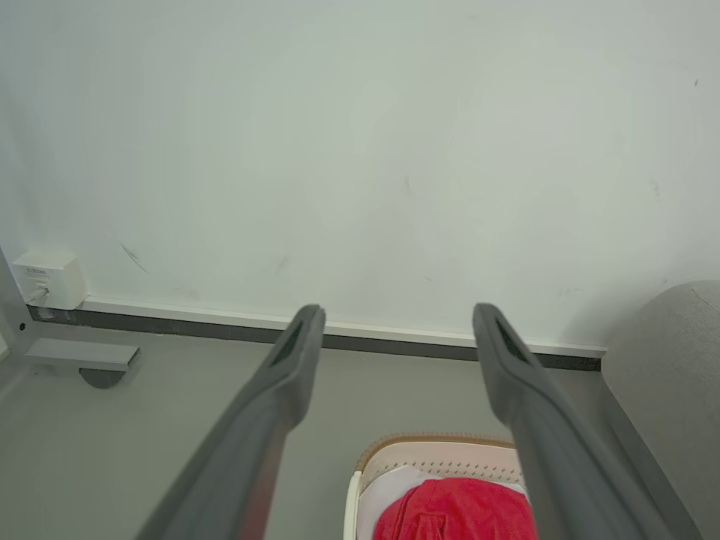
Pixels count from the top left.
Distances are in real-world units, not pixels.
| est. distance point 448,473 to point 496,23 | 62 cm. |
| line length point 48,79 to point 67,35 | 7 cm. |
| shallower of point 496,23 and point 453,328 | Point 496,23. |
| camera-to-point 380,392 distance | 70 cm. |
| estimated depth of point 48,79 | 55 cm. |
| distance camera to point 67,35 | 52 cm. |
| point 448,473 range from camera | 48 cm. |
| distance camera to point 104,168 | 61 cm. |
